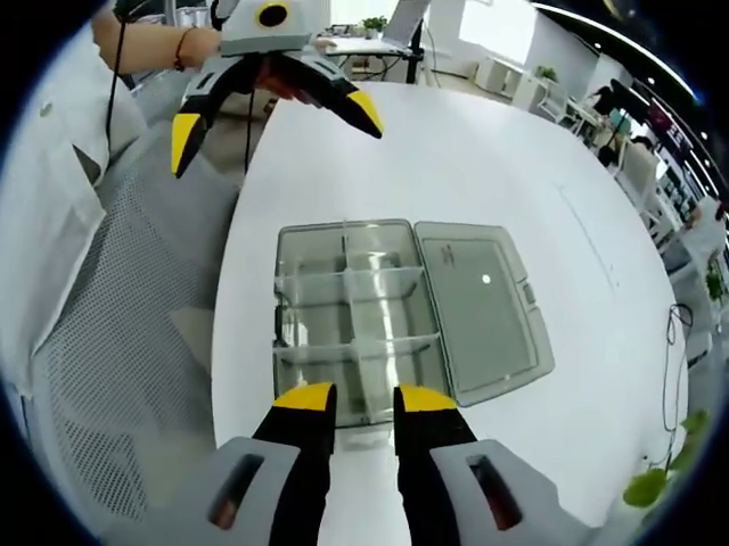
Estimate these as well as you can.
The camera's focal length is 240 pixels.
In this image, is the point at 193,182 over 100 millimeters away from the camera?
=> Yep
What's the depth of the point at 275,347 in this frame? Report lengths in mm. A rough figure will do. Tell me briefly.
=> Roughly 147 millimeters from the viewpoint.
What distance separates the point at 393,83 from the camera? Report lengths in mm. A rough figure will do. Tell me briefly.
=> Estimated at 539 millimeters.
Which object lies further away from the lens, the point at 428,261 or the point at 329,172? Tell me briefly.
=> That's the point at 329,172.
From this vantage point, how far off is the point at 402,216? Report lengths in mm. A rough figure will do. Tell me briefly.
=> 268 millimeters from the camera.
